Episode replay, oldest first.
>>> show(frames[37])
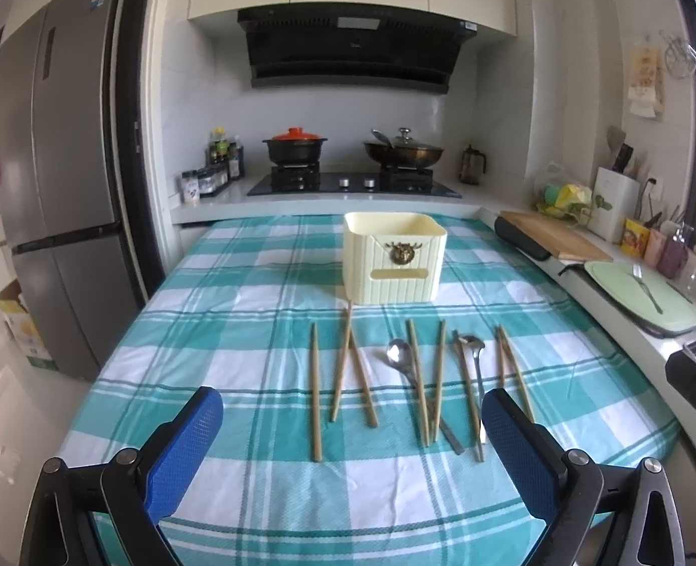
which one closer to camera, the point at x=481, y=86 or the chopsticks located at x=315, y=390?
The chopsticks located at x=315, y=390

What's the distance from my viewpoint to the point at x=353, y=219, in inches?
22.0 inches

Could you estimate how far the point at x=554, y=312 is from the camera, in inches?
19.7 inches

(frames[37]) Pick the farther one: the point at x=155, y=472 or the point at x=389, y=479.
The point at x=389, y=479

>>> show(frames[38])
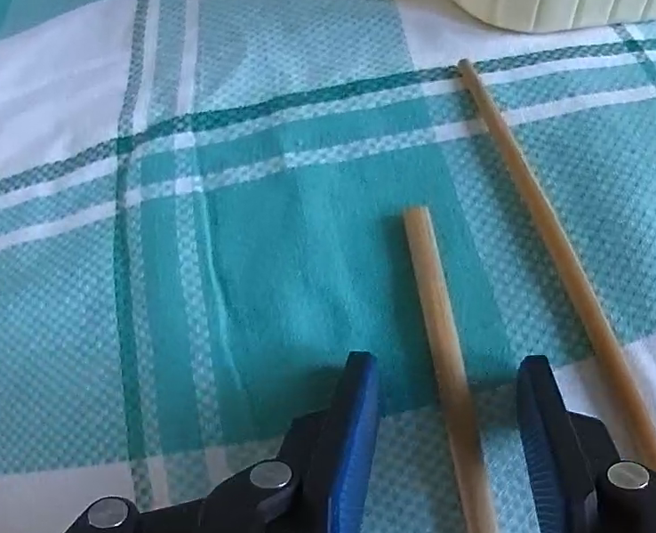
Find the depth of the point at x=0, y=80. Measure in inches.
7.5 inches

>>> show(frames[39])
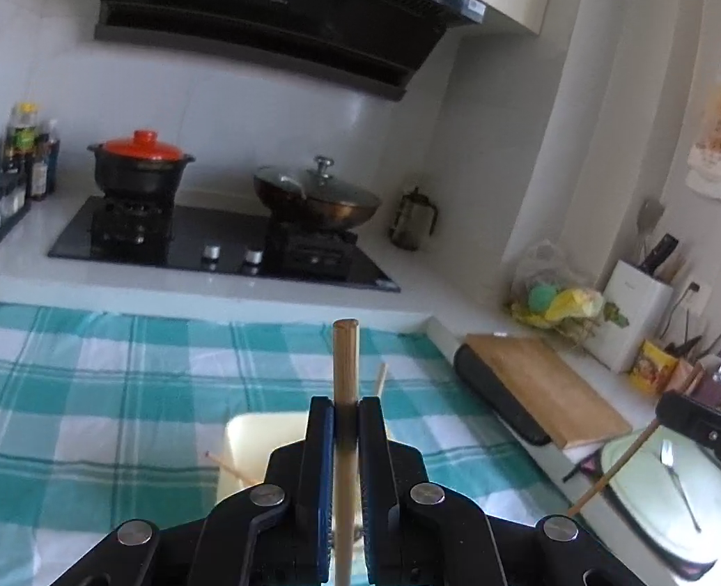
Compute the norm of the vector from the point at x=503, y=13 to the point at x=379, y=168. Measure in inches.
24.7 inches

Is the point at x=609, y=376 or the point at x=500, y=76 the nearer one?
The point at x=609, y=376

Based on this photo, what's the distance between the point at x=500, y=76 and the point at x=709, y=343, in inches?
34.8 inches

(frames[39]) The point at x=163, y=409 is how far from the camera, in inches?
19.6 inches

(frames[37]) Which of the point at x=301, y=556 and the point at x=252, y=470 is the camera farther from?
The point at x=252, y=470

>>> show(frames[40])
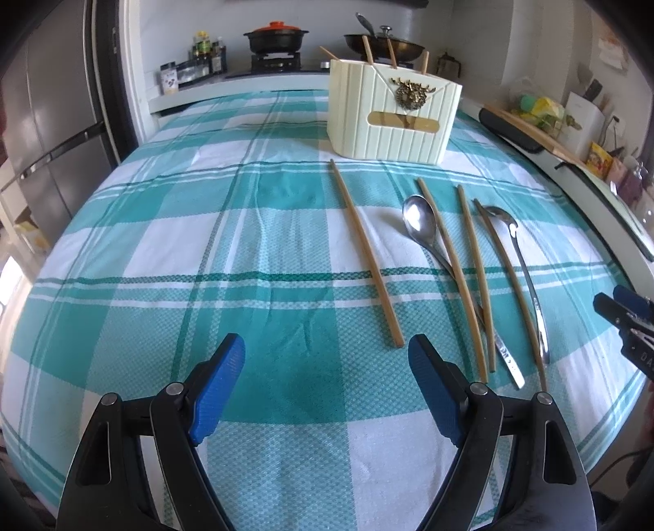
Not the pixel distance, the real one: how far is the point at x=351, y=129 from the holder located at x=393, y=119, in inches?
2.1 inches

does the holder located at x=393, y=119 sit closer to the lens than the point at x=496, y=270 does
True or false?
False

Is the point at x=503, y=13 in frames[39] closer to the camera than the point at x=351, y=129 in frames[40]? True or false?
False

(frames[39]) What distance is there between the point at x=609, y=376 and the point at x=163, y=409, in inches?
36.5 inches

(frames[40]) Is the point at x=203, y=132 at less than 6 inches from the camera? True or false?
False

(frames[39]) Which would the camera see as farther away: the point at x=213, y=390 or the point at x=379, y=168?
The point at x=379, y=168

